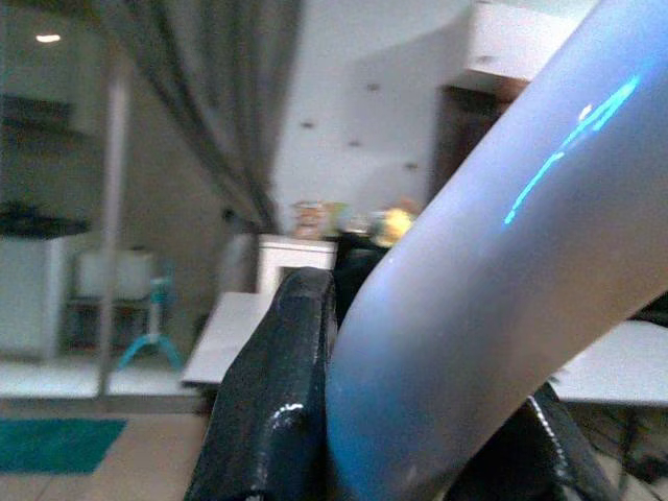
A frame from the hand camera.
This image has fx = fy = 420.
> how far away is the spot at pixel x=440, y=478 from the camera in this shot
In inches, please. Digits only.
2.3
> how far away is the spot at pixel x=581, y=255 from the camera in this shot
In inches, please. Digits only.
2.1
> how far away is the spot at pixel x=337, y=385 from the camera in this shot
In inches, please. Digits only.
2.4
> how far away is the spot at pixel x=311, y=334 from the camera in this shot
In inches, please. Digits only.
2.6
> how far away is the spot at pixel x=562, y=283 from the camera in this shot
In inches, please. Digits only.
2.1
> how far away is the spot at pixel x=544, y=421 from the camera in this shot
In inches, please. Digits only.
2.4
